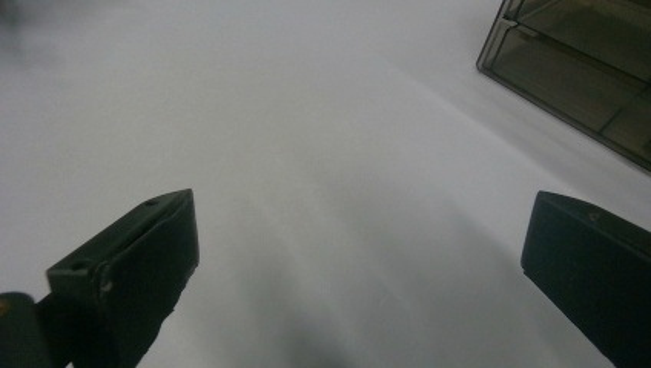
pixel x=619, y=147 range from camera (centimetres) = 17.5
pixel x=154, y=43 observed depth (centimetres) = 25.2
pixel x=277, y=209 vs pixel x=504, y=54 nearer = pixel x=277, y=209
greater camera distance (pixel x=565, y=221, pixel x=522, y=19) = pixel x=522, y=19
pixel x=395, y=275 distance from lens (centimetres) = 14.3
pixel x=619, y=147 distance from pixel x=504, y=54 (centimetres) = 8.1
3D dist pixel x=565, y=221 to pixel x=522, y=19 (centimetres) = 15.8
